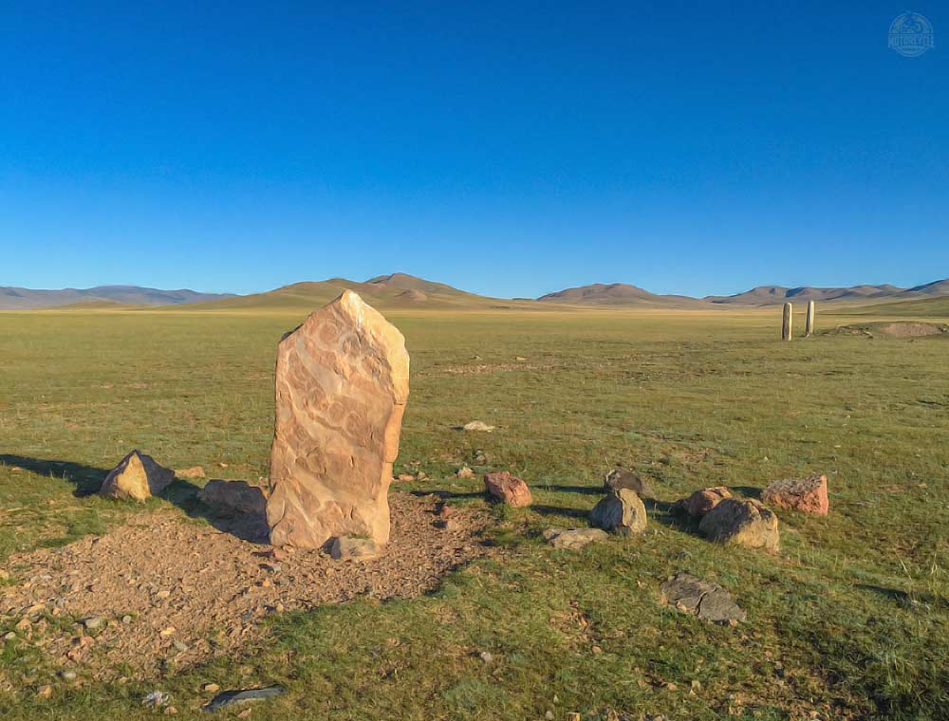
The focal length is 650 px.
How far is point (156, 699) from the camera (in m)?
5.082
